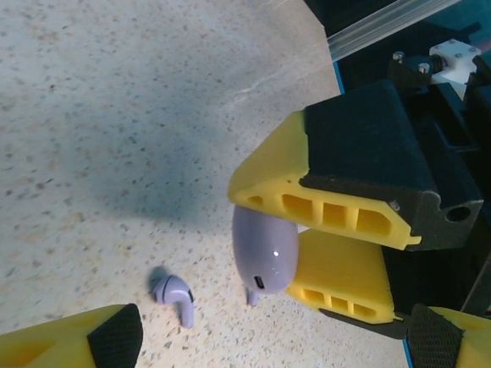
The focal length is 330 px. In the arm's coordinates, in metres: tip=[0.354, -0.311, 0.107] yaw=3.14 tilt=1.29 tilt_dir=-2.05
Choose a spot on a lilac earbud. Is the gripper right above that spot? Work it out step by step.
Lilac earbud: at (173, 296)
Spot straight below the gripper: (84, 346)
Gap right in the picture ~ 0.033 m
Gap up in the picture ~ 0.027 m
Picture right, in the arm's axes = (cos(yaw), sin(yaw)) = (cos(3.14), sin(3.14)) = (-1.000, 0.002)
Picture up, in the arm's axes = (-sin(yaw), cos(yaw)) = (-0.002, -1.000)
Move = gap right * picture right + gap up * picture up = 0.033 * (-1.000, 0.002) + 0.027 * (-0.002, -1.000) = (-0.033, -0.027) m
New position = tip + move = (0.354, -0.311) + (-0.033, -0.027) = (0.321, -0.338) m
Length of the move = sqrt((-0.033)**2 + (-0.027)**2) = 0.043 m
Lined up (within 0.02 m)? 0.043 >= 0.02, so no
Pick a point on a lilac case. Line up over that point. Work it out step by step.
Lilac case: at (264, 255)
Spot straight below the gripper: (84, 346)
Gap right in the picture ~ 0.010 m
Gap up in the picture ~ 0.026 m
Picture right, in the arm's axes = (cos(yaw), sin(yaw)) = (cos(3.14), sin(3.14)) = (-1.000, 0.002)
Picture up, in the arm's axes = (-sin(yaw), cos(yaw)) = (-0.002, -1.000)
Move = gap right * picture right + gap up * picture up = 0.010 * (-1.000, 0.002) + 0.026 * (-0.002, -1.000) = (-0.010, -0.026) m
New position = tip + move = (0.354, -0.311) + (-0.010, -0.026) = (0.344, -0.337) m
Length of the move = sqrt((-0.010)**2 + (-0.026)**2) = 0.028 m
Lined up to begin with (within 0.02 m)? 0.028 >= 0.02, so no
